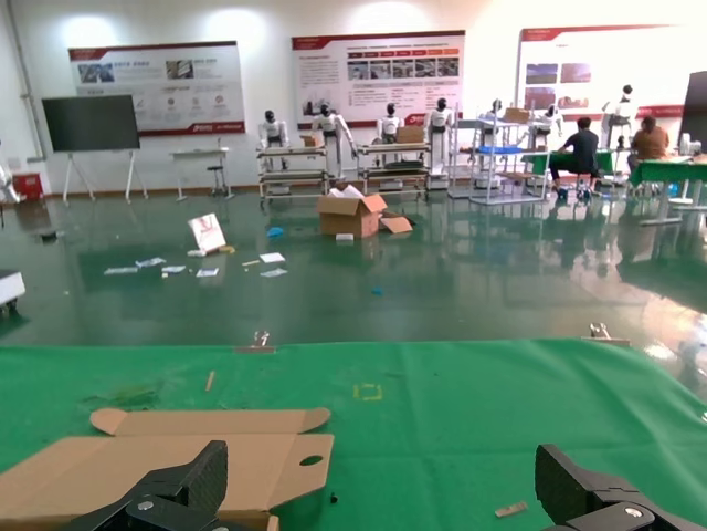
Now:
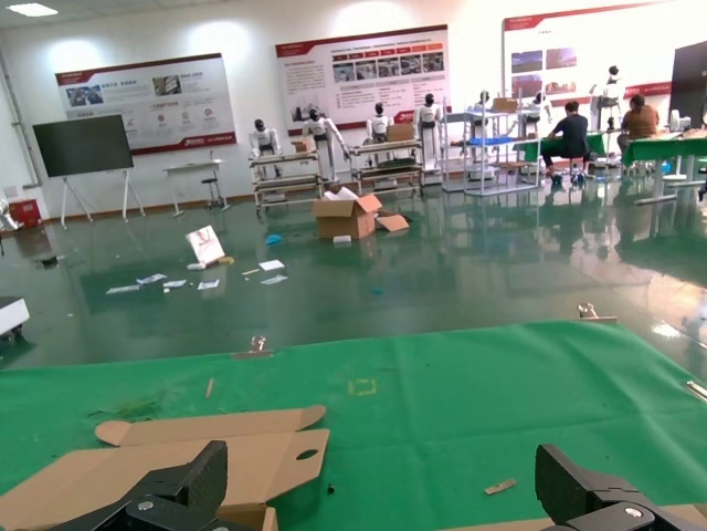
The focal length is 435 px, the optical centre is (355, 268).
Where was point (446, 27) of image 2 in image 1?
[464, 33]
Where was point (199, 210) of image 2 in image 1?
[202, 197]
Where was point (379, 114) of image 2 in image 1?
[390, 115]
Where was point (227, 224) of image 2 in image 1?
[229, 212]
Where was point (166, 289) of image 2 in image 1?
[164, 273]
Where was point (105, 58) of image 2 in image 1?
[119, 36]
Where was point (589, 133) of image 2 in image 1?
[598, 150]
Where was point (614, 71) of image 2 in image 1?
[628, 90]
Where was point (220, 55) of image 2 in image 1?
[235, 43]
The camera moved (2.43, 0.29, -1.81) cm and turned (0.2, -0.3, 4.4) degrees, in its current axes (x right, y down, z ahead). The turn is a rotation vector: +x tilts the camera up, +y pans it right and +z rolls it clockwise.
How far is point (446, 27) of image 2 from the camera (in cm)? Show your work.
Match in image 1: (464, 33)
Lens distortion: small
Without the rotation = (464, 33) rotated by (-0.2, 0.3, -4.4) degrees = (448, 27)
Disparity in x = 448 - 446 = 2 px, too small to triangulate
Depth by eye: about 646.3 cm
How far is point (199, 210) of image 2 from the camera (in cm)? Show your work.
Match in image 1: (202, 197)
Lens distortion: small
Without the rotation = (202, 197) rotated by (-0.2, 0.3, -4.4) degrees = (200, 211)
Disparity in x = 200 - 199 = 1 px, too small to triangulate
Depth by eye: about 721.1 cm
